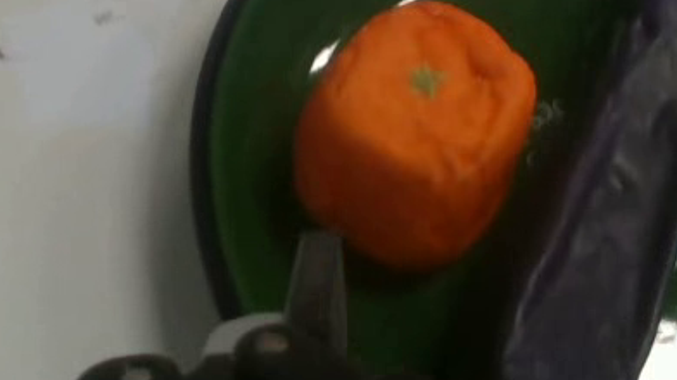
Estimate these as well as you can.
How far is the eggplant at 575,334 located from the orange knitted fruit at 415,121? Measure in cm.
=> 6.2 centimetres
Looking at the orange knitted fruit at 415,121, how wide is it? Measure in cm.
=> 5.9 centimetres
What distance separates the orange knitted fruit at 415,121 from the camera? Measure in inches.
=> 10.0 inches
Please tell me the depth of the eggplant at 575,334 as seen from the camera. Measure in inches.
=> 9.5 inches
